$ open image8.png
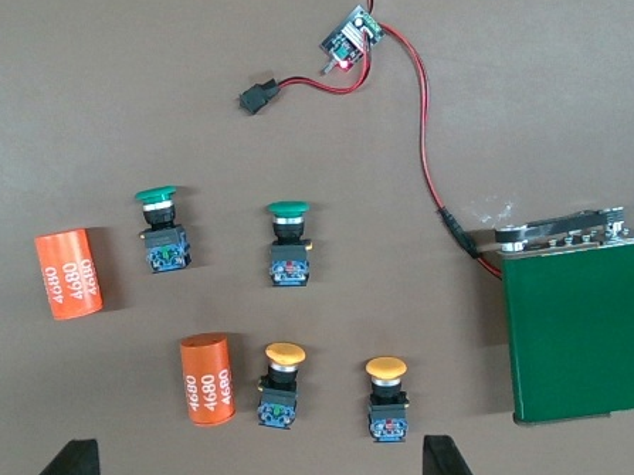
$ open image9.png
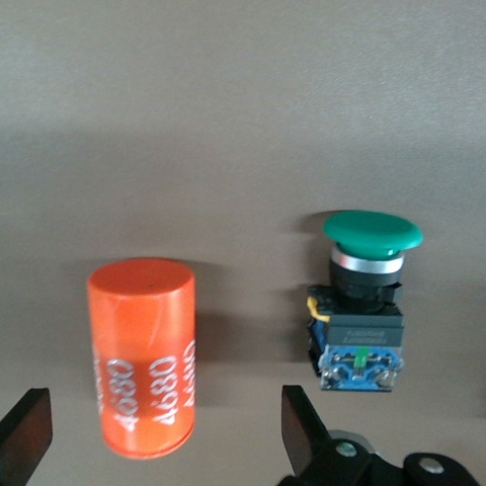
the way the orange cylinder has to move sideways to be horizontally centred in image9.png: right.
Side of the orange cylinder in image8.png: left.
